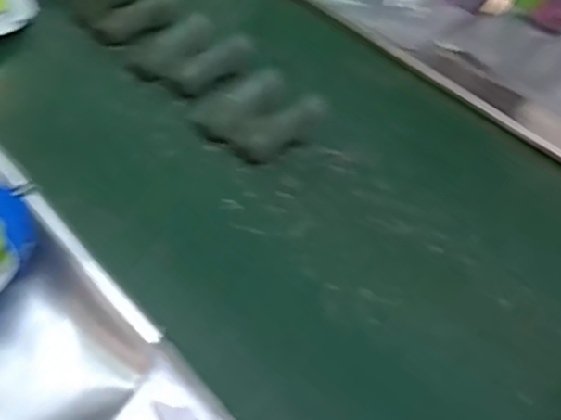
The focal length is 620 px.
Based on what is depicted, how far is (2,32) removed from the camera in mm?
1053

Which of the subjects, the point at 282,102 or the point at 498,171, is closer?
the point at 282,102

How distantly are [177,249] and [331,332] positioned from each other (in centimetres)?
23.4

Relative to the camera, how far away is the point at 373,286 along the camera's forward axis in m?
0.887

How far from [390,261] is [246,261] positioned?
203 millimetres

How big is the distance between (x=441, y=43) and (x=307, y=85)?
1.048ft

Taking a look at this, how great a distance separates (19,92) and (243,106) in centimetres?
38.4

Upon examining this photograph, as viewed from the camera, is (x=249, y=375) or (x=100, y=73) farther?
(x=100, y=73)

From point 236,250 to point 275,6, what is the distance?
0.811m

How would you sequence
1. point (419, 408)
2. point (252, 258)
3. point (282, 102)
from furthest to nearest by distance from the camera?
1. point (282, 102)
2. point (252, 258)
3. point (419, 408)

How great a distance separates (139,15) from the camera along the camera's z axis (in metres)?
1.137

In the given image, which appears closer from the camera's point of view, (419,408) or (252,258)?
(419,408)

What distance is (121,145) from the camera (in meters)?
0.954

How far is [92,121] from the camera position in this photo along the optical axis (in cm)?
98.4

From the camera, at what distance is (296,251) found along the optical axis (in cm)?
90.2

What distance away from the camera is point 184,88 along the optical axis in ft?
3.548

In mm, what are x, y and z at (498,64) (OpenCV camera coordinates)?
(414, -285, 1351)

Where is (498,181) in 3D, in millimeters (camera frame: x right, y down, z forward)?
(365, -48, 1181)

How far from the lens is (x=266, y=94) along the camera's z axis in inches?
40.32

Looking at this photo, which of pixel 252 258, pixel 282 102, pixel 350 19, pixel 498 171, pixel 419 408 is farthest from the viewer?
pixel 350 19

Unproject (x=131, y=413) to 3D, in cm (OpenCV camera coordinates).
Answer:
(-16.3, 22.2, 65.3)

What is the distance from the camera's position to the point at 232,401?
2.621ft

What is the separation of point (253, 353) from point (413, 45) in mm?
800
